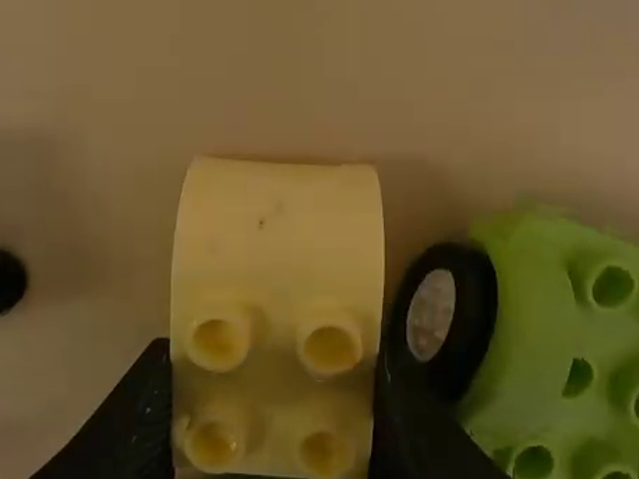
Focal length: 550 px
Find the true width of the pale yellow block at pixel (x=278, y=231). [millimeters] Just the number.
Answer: 32
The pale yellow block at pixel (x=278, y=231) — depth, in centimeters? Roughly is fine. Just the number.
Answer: 8
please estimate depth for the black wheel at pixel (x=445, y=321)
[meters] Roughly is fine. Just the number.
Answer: 0.09
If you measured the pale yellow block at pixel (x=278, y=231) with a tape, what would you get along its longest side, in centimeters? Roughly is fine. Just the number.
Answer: 5
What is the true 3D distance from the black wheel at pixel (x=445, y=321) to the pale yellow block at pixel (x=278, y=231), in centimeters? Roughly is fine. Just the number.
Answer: 3
